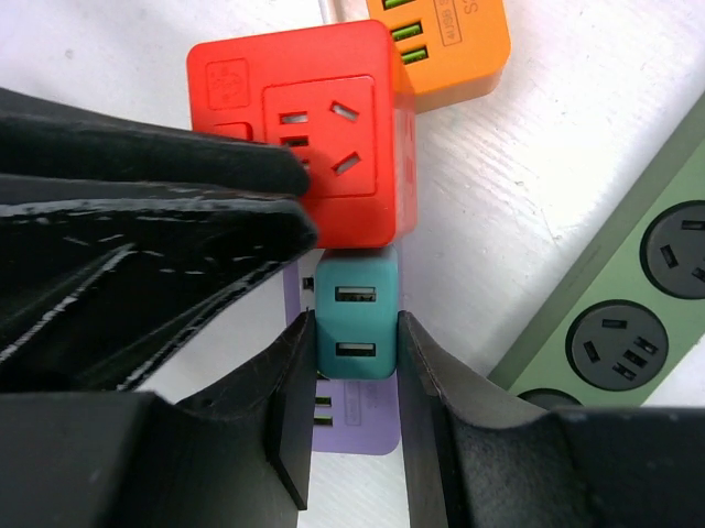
- the depth at the spot at 408,216?
a. 65 mm
b. 139 mm
- b.
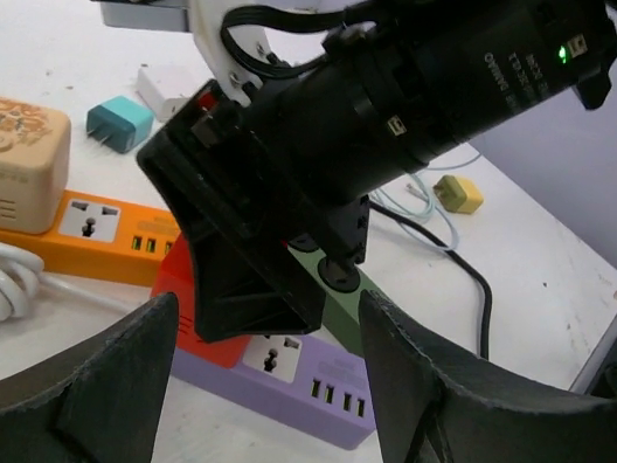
- the depth at the spot at 568,136?
a. 674 mm
b. 335 mm
- a.
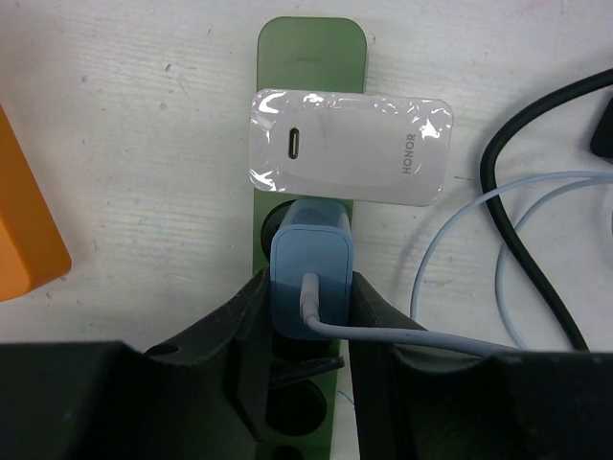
- the depth at the spot at 383,241?
a. 204 mm
b. 314 mm
- a.
